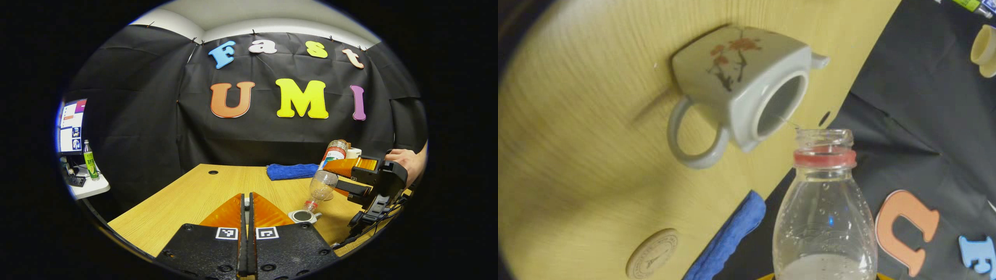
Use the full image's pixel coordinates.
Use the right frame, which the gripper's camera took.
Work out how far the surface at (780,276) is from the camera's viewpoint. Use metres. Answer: ~0.101 m
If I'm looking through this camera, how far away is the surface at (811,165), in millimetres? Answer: ~102 mm
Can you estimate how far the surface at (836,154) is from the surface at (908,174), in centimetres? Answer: ~85.8 cm
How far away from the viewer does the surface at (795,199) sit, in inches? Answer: ~4.2 in
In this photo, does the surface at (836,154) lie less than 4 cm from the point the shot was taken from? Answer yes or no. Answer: No
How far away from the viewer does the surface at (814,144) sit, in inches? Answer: ~4.2 in
